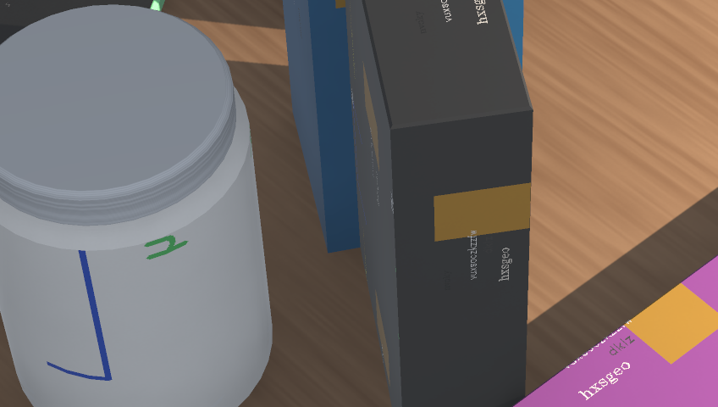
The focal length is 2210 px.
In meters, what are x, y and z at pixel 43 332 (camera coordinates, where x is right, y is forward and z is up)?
(-0.097, 0.678, -0.040)

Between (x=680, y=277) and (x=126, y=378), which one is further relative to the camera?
(x=680, y=277)

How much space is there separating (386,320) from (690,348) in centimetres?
9.6

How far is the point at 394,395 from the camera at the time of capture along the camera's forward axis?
0.708m

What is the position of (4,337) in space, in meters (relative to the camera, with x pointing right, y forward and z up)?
(-0.121, 0.752, -0.045)

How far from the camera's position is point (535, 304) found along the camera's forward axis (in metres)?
0.752

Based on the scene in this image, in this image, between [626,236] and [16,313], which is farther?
[626,236]

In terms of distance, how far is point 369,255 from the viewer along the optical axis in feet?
2.397

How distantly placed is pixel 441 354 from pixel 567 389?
46 millimetres

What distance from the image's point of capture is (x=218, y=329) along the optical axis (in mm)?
687

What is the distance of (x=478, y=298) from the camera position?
646mm

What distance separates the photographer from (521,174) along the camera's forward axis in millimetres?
608

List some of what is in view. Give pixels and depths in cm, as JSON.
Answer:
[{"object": "jar", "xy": [128, 215], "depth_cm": 63.4}]

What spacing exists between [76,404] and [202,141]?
4.44 inches

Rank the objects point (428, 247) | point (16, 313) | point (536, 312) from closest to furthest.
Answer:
point (428, 247) < point (16, 313) < point (536, 312)

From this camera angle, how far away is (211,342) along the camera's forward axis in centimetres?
68.8

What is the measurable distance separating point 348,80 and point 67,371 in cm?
12.9

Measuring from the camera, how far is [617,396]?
0.682 metres
